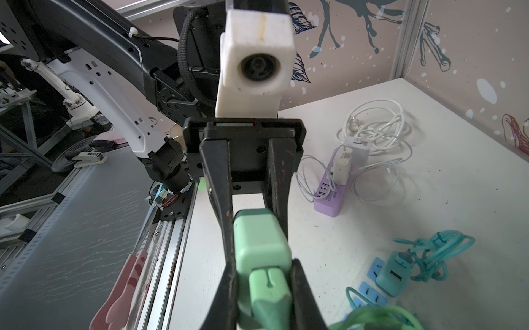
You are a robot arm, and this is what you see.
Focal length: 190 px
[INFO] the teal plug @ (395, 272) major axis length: 6 cm.
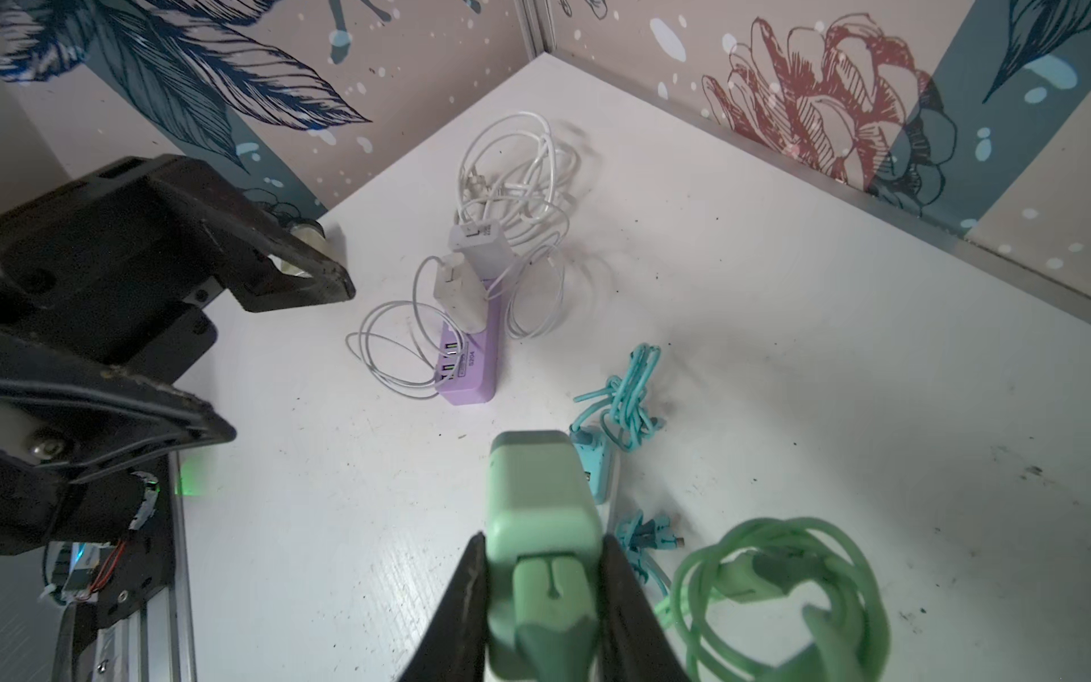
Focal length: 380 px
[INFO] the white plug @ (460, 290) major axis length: 7 cm.
